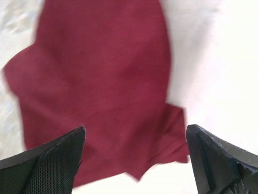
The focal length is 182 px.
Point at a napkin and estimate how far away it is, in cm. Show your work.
Pixel: (101, 79)
Opposite edges: (19, 102), (169, 72)
Size in pixels = √((169 - 19)² + (102 - 72)²) = 153 px
True size ≈ 21.7 cm
Depth = focal length × true size / size in pixels = 182 × 21.7 / 153 = 25.8 cm
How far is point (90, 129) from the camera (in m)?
0.257
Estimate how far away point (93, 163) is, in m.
0.267
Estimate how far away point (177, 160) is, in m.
0.268
